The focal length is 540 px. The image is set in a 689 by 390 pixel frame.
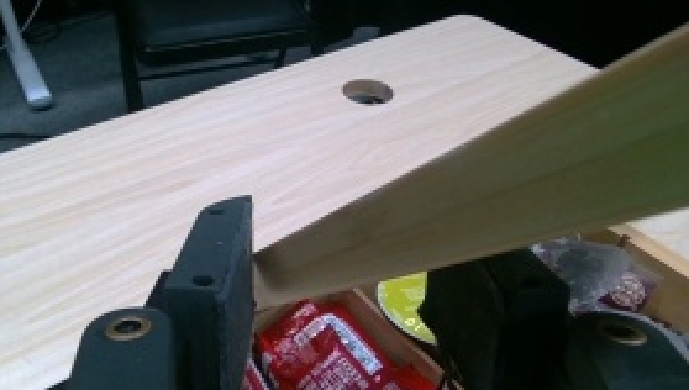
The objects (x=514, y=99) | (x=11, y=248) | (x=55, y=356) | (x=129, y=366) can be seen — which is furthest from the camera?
(x=514, y=99)

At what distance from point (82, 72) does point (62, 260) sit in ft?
5.514

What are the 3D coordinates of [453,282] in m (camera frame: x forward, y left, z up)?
(0.094, -0.019, -0.015)

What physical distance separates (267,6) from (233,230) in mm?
1217

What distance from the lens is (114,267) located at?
1.077ft

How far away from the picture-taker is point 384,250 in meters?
0.078

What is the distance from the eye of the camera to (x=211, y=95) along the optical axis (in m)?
0.503

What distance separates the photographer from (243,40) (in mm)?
1140

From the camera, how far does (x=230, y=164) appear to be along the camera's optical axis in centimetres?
42.3

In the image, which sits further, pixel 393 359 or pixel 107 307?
pixel 107 307

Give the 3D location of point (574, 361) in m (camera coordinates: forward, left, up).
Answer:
(0.070, -0.029, -0.021)

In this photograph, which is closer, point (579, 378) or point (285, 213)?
point (579, 378)

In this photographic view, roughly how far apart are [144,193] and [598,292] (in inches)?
11.76

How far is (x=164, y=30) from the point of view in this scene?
3.540 ft

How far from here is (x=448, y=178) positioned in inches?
2.47

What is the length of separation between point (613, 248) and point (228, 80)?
156.8cm

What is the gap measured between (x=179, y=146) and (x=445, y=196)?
400mm

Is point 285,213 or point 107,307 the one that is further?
point 285,213

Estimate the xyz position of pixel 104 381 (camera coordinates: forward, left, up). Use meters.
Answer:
(0.058, 0.027, -0.021)

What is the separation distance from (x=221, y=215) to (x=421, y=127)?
1.341 feet

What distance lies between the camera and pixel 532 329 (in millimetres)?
77

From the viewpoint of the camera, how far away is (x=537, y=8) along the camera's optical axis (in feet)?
4.233

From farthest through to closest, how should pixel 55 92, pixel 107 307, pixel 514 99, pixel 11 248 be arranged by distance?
1. pixel 55 92
2. pixel 514 99
3. pixel 11 248
4. pixel 107 307
